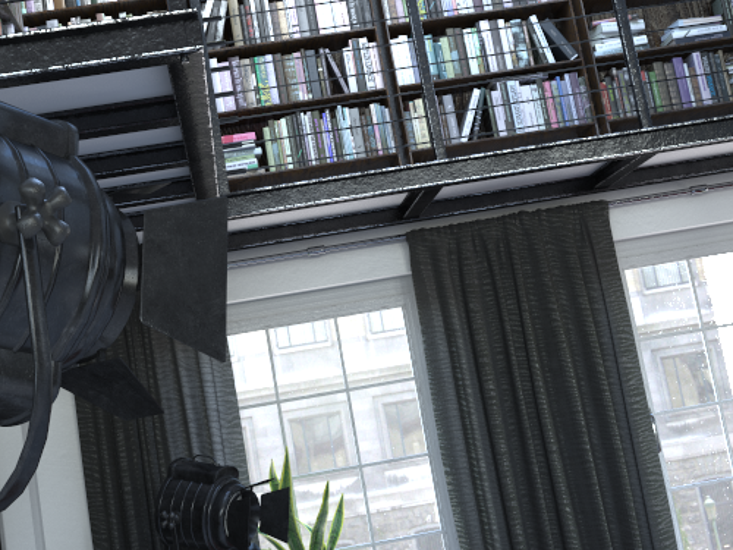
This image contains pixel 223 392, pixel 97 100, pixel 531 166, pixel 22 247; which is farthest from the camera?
pixel 223 392

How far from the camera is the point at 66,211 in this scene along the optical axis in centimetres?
143

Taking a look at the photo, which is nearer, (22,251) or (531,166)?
(22,251)

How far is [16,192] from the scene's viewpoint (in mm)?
1384

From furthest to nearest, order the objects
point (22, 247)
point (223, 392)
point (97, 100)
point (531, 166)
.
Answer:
point (223, 392) > point (531, 166) > point (97, 100) > point (22, 247)

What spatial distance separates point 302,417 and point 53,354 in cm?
452

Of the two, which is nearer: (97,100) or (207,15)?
(97,100)

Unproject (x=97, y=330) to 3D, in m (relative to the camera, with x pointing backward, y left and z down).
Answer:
(-1.51, 0.31, 0.06)

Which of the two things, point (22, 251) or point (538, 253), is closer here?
point (22, 251)

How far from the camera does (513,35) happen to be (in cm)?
582

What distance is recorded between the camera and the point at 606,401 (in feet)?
19.0

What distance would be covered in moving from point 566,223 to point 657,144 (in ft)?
2.82

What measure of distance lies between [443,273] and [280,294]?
2.43ft

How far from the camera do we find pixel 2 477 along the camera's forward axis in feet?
17.7

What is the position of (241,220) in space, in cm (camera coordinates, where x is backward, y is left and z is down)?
(-552, 53, -23)

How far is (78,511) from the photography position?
5.66 m

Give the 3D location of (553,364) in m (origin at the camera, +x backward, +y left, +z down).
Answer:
(-5.83, -0.83, 0.39)

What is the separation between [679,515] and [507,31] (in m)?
2.33

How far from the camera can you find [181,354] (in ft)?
18.7

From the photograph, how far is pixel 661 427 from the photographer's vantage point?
6.09 metres

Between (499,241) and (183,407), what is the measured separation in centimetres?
158

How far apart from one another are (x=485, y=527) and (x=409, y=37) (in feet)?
7.17

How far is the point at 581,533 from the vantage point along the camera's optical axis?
577cm
